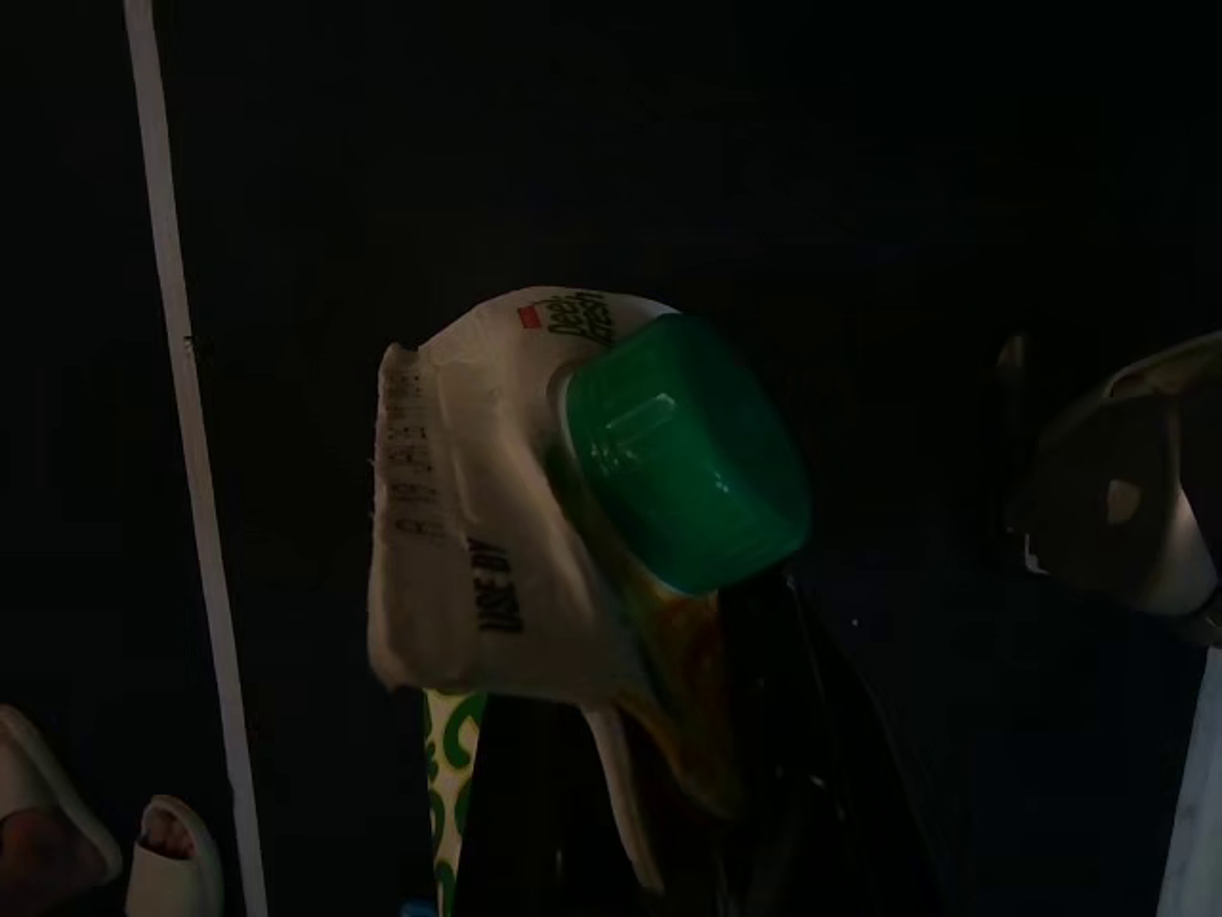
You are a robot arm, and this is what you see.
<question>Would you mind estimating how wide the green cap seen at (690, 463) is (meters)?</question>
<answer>0.02</answer>
